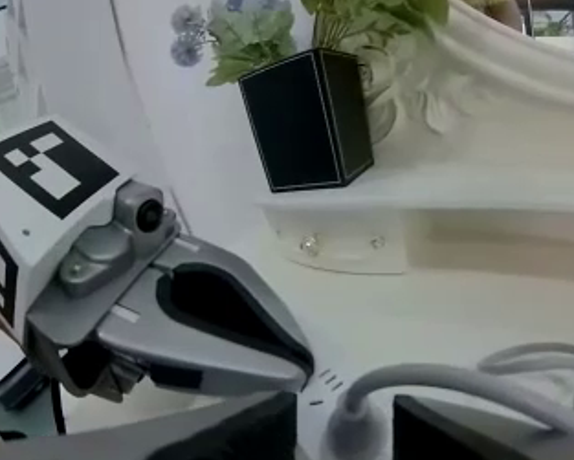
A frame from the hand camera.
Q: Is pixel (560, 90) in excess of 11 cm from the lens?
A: yes
